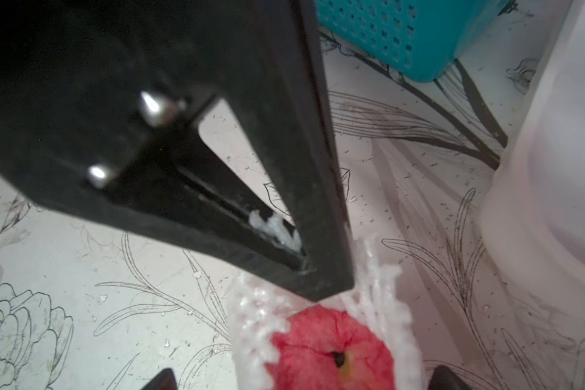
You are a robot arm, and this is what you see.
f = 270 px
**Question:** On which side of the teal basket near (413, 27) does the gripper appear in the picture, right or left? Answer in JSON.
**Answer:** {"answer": "left"}

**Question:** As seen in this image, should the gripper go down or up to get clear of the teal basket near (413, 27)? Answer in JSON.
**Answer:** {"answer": "down"}

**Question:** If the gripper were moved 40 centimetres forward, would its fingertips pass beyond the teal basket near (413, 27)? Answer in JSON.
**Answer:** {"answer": true}

